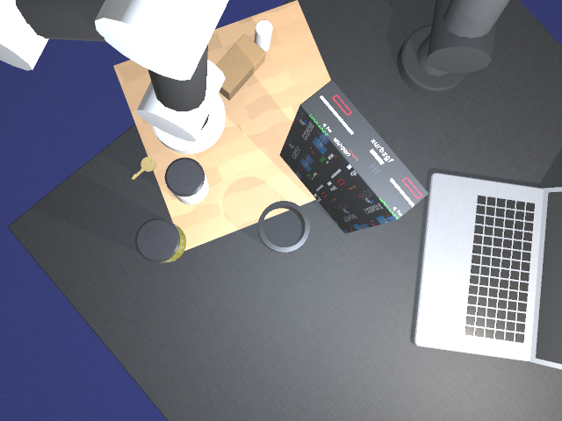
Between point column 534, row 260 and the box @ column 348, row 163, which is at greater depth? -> point column 534, row 260
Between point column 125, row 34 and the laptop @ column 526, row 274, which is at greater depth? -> the laptop @ column 526, row 274
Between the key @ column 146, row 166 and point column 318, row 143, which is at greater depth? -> the key @ column 146, row 166
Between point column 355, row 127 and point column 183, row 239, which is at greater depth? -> point column 183, row 239
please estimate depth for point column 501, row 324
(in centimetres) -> 94.4cm
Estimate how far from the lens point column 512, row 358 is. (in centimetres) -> 94.0cm
